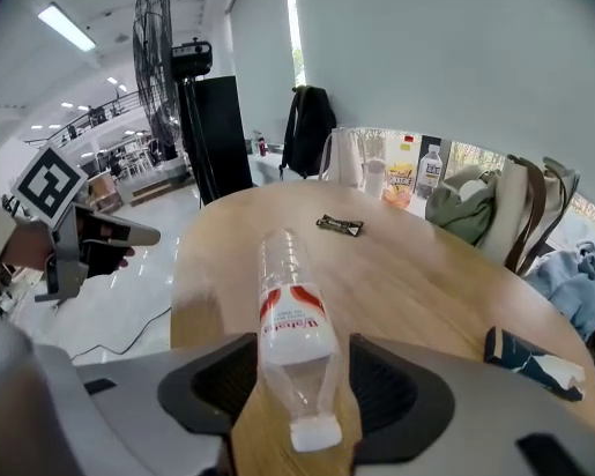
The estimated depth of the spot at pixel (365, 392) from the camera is 6cm.
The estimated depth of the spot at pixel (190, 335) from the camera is 17cm.
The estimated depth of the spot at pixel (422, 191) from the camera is 45cm.
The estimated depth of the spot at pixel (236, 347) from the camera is 7cm.
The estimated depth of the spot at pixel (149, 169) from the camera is 247cm.
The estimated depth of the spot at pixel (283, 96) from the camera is 110cm.
